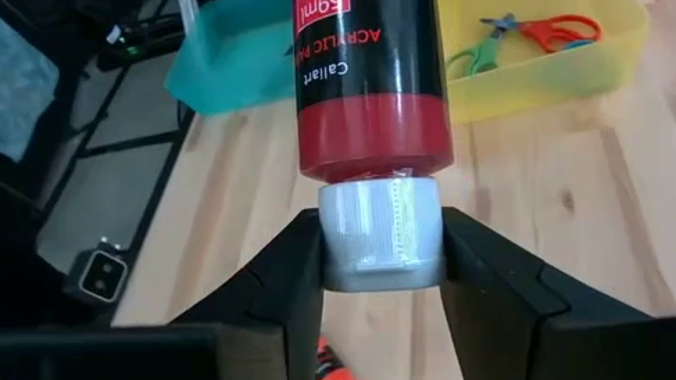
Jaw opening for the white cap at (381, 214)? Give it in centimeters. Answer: 2.3cm
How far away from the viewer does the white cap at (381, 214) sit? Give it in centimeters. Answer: 8.5cm
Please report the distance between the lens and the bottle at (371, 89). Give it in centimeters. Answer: 8.7cm
